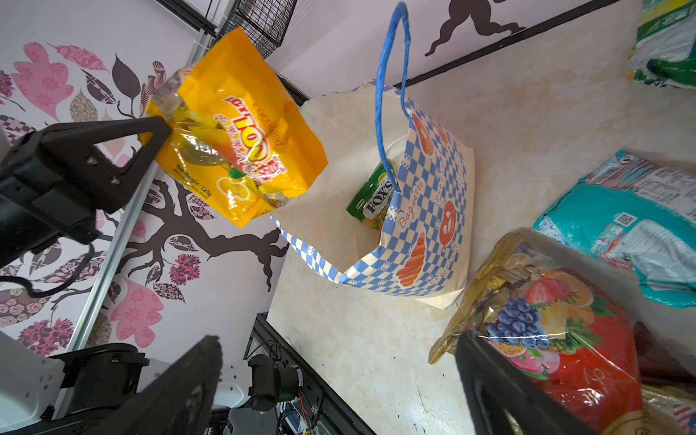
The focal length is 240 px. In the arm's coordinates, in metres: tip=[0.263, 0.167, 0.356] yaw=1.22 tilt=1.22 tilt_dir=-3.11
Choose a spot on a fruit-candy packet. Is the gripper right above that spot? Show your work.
Fruit-candy packet: at (243, 151)
Spot straight below the gripper: (547, 374)
Gap right in the picture ≈ -0.103 m
Gap up in the picture ≈ 0.157 m
Picture right, in the arm's axes = (cos(yaw), sin(yaw)) = (cos(1.22), sin(1.22)) = (0.344, 0.939)
Picture up, in the arm's axes = (-sin(yaw), cos(yaw)) = (-0.939, 0.344)
Move = gap right * picture right + gap up * picture up = -0.103 * (0.344, 0.939) + 0.157 * (-0.939, 0.344) = (-0.183, -0.043) m
New position = tip + move = (0.263, 0.167) + (-0.183, -0.043) = (0.080, 0.124) m
Length of the move = sqrt((-0.183)^2 + (-0.043)^2) = 0.188 m
Lined up (within 0.02 m)? 0.188 >= 0.02, so no
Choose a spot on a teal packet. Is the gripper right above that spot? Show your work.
Teal packet: at (624, 218)
Spot straight below the gripper: (547, 374)
Gap right in the picture ≈ 0.128 m
Gap up in the picture ≈ 0.128 m
Picture right, in the arm's axes = (cos(yaw), sin(yaw)) = (cos(1.22), sin(1.22)) = (0.344, 0.939)
Picture up, in the arm's axes = (-sin(yaw), cos(yaw)) = (-0.939, 0.344)
Move = gap right * picture right + gap up * picture up = 0.128 * (0.344, 0.939) + 0.128 * (-0.939, 0.344) = (-0.076, 0.164) m
New position = tip + move = (0.263, 0.167) + (-0.076, 0.164) = (0.187, 0.331) m
Length of the move = sqrt((-0.076)^2 + 0.164^2) = 0.181 m
Lined up (within 0.02 m)? 0.181 >= 0.02, so no
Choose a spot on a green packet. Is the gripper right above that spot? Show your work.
Green packet: at (368, 207)
Spot straight below the gripper: (547, 374)
Gap right in the picture ≈ -0.196 m
Gap up in the picture ≈ 0.287 m
Picture right, in the arm's axes = (cos(yaw), sin(yaw)) = (cos(1.22), sin(1.22)) = (0.344, 0.939)
Picture up, in the arm's axes = (-sin(yaw), cos(yaw)) = (-0.939, 0.344)
Move = gap right * picture right + gap up * picture up = -0.196 * (0.344, 0.939) + 0.287 * (-0.939, 0.344) = (-0.337, -0.085) m
New position = tip + move = (0.263, 0.167) + (-0.337, -0.085) = (-0.074, 0.082) m
Length of the move = sqrt((-0.337)^2 + (-0.085)^2) = 0.348 m
Lined up (within 0.02 m)? 0.348 >= 0.02, so no
